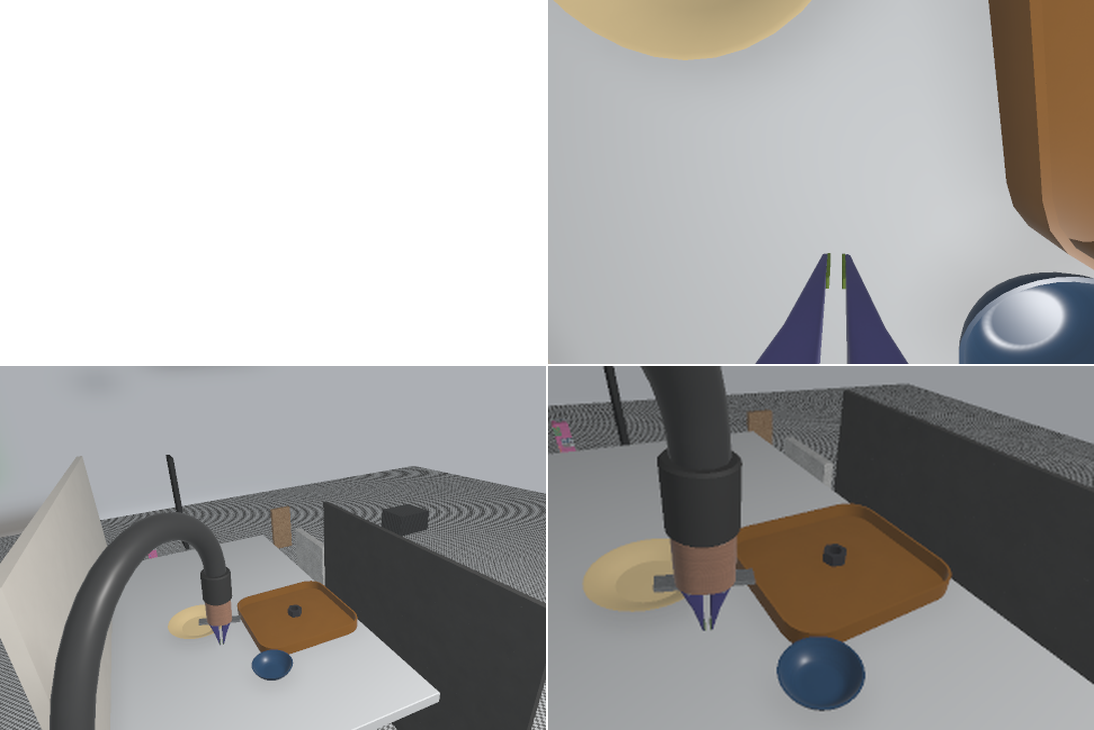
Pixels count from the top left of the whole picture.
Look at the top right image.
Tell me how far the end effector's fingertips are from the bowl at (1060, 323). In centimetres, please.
16.7cm

